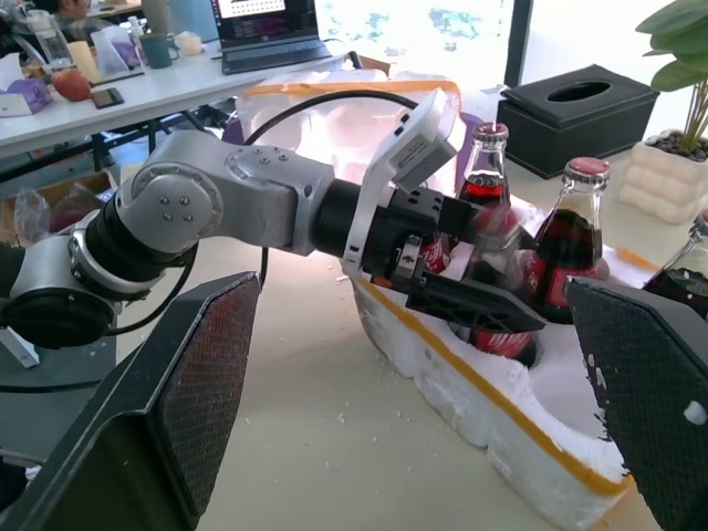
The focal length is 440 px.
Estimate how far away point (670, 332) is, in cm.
6.8
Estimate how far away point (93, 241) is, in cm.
28.1
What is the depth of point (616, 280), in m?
0.32
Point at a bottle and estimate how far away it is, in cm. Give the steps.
Location: (569, 238)
Opposite edges: (542, 225), (601, 251)
Apparent span = √((601 − 542)² + (251 − 225)²) = 64 px
Physical span ≈ 4.4 cm
Depth = focal length × physical span ÷ apparent span = 440 × 4.4 ÷ 64 = 30.3 cm
